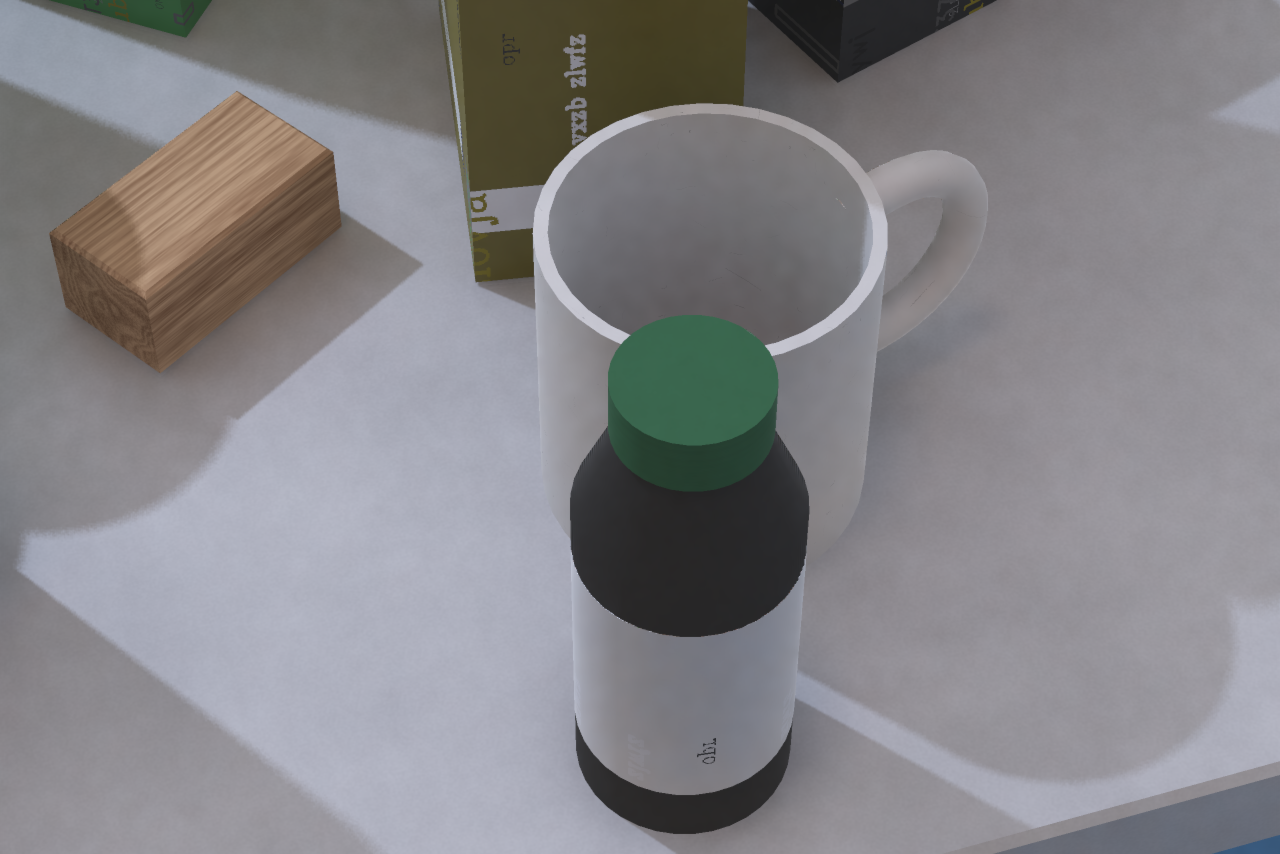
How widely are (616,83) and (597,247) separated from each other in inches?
1.50

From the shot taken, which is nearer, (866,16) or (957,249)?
(957,249)

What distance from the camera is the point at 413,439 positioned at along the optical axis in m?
0.648

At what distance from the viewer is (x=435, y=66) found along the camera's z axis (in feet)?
2.376

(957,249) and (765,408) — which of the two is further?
(957,249)

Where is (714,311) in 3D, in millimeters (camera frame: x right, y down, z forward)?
(17, -26, 654)

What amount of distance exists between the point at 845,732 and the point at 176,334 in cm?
17.9

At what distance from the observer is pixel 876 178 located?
0.606 m

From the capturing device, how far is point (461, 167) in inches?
27.21

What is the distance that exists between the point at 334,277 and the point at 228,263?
31 millimetres

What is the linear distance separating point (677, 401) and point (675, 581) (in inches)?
1.40

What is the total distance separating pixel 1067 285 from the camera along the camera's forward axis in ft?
2.225

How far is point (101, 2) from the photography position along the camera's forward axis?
0.731 metres

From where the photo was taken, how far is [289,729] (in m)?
0.600

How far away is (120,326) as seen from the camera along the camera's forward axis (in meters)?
0.657

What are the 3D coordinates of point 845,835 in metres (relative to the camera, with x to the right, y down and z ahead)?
(0.041, 0.082, 0.584)

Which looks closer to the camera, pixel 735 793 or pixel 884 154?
pixel 735 793

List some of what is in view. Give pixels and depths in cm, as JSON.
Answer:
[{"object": "block", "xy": [197, 230], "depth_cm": 65.1}]
